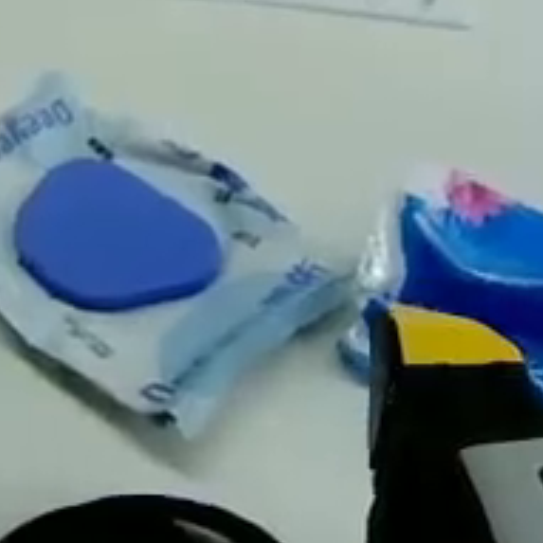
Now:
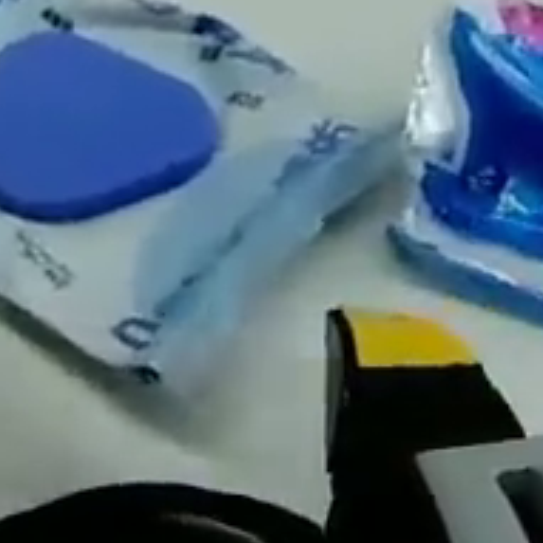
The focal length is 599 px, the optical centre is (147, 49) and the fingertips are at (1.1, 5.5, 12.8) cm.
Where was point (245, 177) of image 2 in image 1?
[241, 296]
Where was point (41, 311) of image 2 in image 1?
[87, 372]
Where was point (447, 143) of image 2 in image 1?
[386, 288]
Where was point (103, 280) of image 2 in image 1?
[134, 356]
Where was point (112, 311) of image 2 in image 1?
[140, 377]
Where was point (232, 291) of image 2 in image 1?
[227, 372]
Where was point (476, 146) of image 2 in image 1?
[407, 292]
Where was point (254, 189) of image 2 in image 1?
[247, 305]
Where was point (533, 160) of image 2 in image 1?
[453, 304]
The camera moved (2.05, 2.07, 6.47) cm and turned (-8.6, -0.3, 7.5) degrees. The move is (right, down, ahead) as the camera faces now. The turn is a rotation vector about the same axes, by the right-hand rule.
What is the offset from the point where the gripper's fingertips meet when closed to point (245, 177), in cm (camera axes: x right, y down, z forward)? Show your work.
In image 1: (241, 296)
Lens distortion: too large to triangulate
Depth by eye ≈ 16.8 cm
Right of the camera = (x − centre x) × depth / focal length = (245 − 147) × 16.8 / 599 = 2.7 cm
Down from the camera = (y − centre y) × depth / focal length = (177 − 49) × 16.8 / 599 = 3.6 cm
From the fingertips = (right, down, depth) − fingertips = (2.7, 3.6, 16.8) − (1.1, 5.5, 12.8) = (1.6, -1.9, 4.0) cm
Between the fingers? no
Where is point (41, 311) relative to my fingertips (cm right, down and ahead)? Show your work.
In image 1: (87, 372)
Lens distortion: too large to triangulate
Depth by eye ≈ 14.3 cm
Right of the camera ≈ -2.7 cm
Down from the camera ≈ 6.8 cm
From the fingertips = (right, down, depth) − fingertips = (-2.7, 6.8, 14.3) − (1.1, 5.5, 12.8) = (-3.8, 1.3, 1.5) cm
Between the fingers? no
